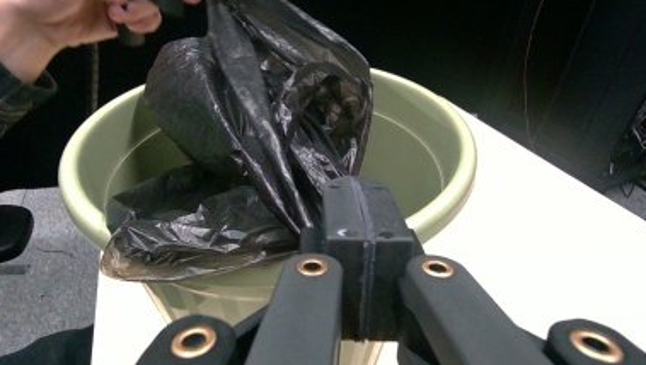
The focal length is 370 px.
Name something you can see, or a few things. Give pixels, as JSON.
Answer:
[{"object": "film", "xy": [253, 120]}]

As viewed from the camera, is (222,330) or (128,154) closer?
(222,330)

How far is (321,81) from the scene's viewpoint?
0.161 metres

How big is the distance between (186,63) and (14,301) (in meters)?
1.316

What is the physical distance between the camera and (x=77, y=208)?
0.142 meters

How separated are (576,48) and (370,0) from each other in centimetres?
80.7

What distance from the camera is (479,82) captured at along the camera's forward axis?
5.375 ft

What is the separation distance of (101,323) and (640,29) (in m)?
1.695

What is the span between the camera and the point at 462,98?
5.441ft

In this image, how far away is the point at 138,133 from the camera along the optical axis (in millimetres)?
229

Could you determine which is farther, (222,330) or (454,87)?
(454,87)

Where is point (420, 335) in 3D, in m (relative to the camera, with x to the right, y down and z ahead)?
(0.017, 0.027, 0.065)

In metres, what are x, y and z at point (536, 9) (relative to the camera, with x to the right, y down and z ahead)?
(0.800, -0.651, 1.395)

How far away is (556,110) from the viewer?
1524 mm

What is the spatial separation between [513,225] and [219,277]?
1.343 ft

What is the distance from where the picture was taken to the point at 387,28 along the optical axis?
4.386 feet

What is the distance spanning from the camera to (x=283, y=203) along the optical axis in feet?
0.373

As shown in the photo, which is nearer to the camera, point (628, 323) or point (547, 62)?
point (628, 323)
